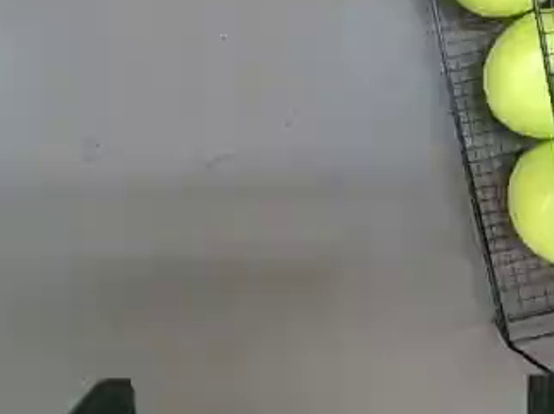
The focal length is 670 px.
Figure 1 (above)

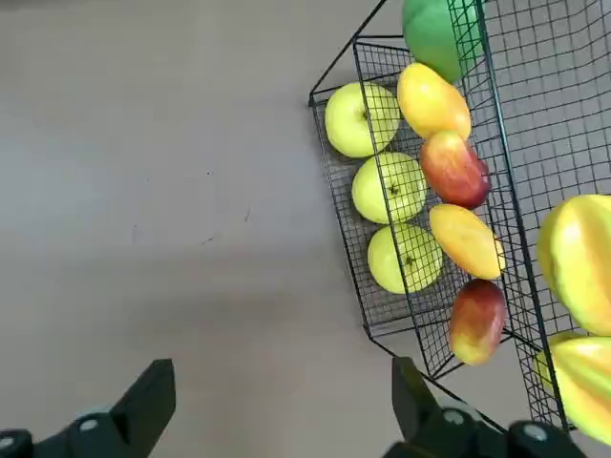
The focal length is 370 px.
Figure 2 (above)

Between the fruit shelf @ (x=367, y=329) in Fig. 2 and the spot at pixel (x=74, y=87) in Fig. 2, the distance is 64 centimetres.
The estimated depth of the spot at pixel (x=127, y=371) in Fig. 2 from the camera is 64 centimetres.
